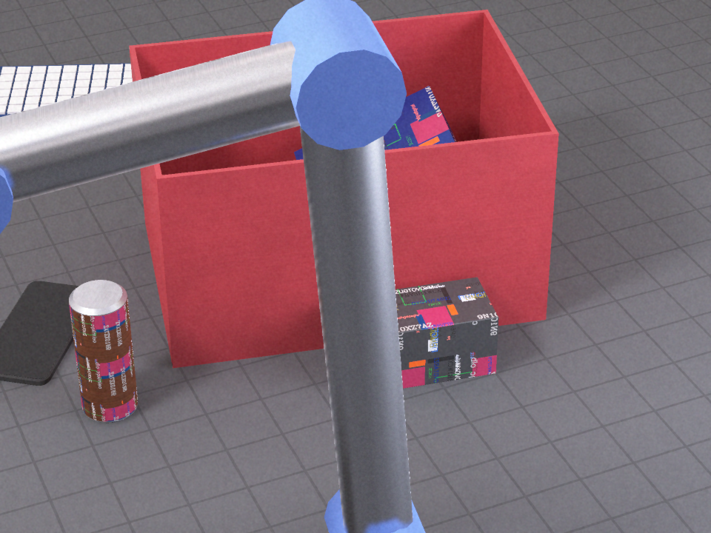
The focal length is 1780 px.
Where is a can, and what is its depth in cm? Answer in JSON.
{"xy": [104, 350], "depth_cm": 162.0}
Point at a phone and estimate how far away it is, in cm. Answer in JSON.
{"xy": [36, 334], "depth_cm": 177.4}
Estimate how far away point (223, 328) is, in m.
1.726
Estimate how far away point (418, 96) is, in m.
1.865
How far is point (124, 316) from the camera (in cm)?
161.7
